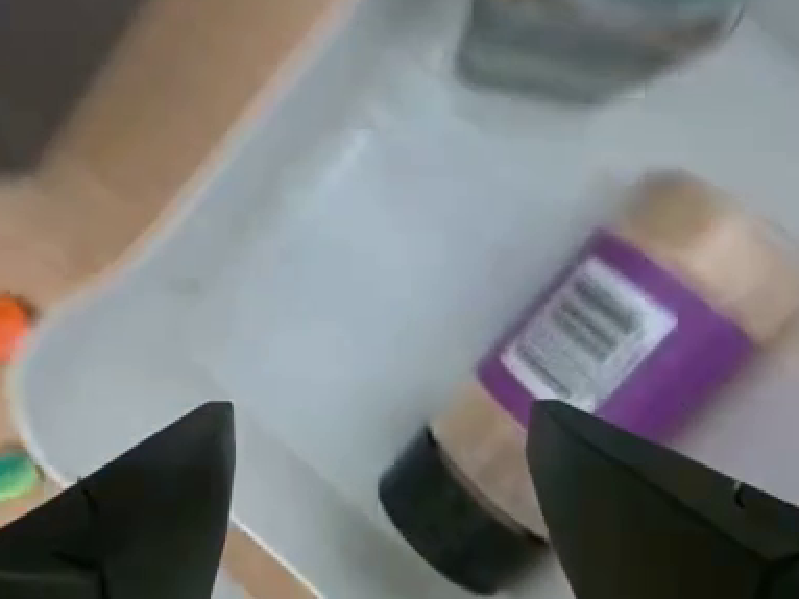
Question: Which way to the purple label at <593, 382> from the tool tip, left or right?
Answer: Right

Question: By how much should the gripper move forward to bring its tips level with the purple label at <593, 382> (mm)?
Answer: 42 millimeters

